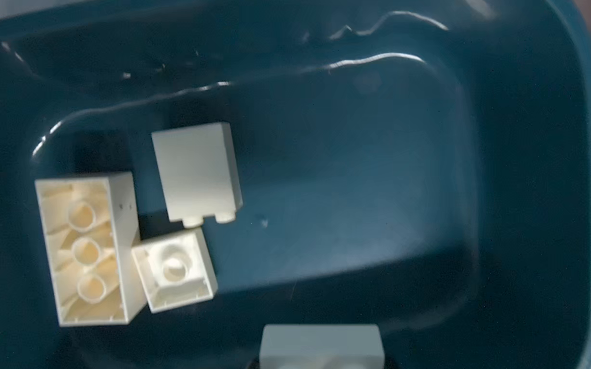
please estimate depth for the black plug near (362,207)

I don't see a black plug.

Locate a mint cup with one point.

I can't see the mint cup here.

